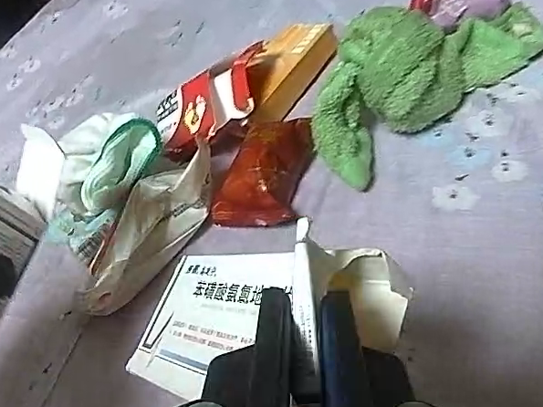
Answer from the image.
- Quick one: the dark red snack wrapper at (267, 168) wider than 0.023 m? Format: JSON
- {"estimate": true}
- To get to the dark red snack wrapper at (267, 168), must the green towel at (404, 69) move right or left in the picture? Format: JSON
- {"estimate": "left"}
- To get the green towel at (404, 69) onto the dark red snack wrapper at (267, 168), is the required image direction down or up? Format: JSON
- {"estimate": "down"}
